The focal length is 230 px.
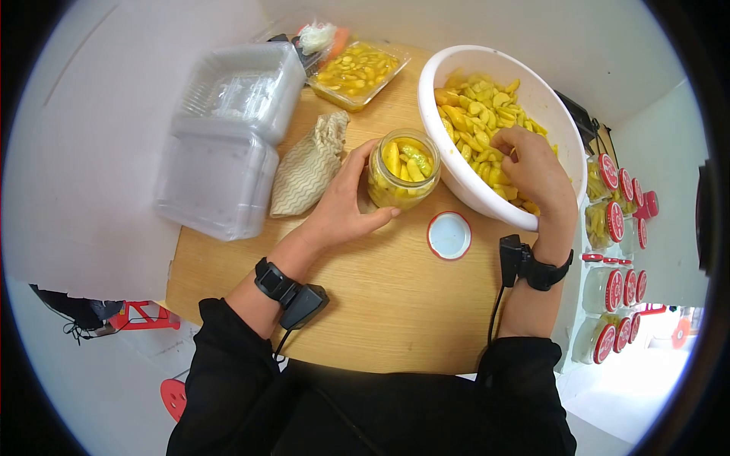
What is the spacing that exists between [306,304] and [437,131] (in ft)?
0.819

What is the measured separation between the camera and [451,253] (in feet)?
1.077

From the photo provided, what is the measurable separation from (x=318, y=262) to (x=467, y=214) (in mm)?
240

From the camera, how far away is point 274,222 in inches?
12.93

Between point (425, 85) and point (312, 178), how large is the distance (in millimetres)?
194

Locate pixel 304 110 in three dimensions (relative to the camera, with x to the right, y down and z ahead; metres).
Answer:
(-0.094, -0.190, 0.372)

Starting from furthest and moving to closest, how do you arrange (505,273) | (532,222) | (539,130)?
(539,130)
(505,273)
(532,222)

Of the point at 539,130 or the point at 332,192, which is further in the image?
the point at 539,130

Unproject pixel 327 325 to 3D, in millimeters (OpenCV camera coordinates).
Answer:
(-43, 151, 308)

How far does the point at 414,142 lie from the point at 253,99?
0.238m

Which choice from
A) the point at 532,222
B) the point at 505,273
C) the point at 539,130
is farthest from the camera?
the point at 539,130

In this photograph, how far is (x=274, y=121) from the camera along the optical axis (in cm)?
27.1

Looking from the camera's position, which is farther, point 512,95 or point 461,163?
point 512,95

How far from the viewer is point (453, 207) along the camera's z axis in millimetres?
343

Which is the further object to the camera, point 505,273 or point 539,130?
point 539,130

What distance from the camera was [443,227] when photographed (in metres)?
0.333

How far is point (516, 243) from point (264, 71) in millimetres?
432

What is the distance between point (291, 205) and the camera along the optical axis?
314 mm

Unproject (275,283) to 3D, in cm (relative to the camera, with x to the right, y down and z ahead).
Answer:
(-10.0, 7.8, 26.2)

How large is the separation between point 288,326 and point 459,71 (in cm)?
46.4

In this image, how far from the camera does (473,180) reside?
0.223 metres

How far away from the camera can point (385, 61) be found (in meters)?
0.359

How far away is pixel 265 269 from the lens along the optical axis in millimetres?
268
